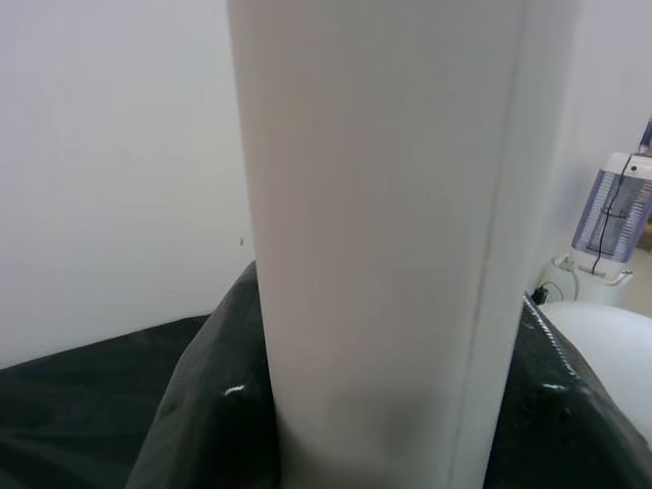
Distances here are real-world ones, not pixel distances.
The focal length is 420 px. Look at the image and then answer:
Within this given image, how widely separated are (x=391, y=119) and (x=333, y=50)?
0.037 ft

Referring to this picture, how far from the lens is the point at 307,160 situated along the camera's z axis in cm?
5.7

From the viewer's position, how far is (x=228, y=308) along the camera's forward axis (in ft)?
0.220

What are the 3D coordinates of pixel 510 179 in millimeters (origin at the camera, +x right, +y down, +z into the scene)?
(25, -8, 56)

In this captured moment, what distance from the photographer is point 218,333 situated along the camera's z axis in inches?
2.46

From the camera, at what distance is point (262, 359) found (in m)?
0.060

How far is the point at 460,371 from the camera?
0.182ft

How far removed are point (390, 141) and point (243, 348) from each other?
3.6cm

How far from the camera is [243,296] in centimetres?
6.9

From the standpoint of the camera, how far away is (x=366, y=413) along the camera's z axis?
0.183ft

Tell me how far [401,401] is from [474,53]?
45 mm

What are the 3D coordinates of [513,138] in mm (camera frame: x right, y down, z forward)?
(24, -13, 54)

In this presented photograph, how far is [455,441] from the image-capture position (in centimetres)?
5.8
